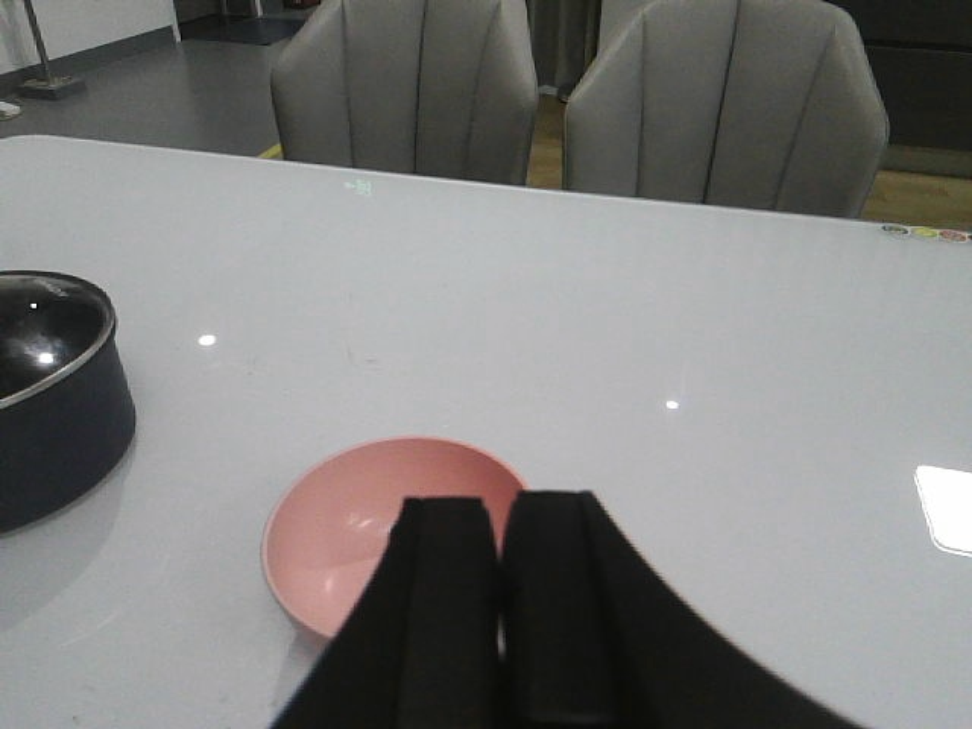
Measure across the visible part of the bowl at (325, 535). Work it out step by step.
Physical size ≈ 13.1 cm
Edges: (267, 581), (494, 457)
Size in pixels = √((494 - 267)² + (581 - 457)²) = 259 px
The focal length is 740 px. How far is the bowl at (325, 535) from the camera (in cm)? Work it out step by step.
Depth = focal length · physical size / size in pixels = 740 · 13.1 / 259 = 37.4 cm
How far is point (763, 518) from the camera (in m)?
0.45
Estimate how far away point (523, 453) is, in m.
0.50
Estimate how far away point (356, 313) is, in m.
0.66
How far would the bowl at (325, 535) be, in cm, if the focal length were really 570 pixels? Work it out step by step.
Depth = focal length · physical size / size in pixels = 570 · 13.1 / 259 = 28.8 cm
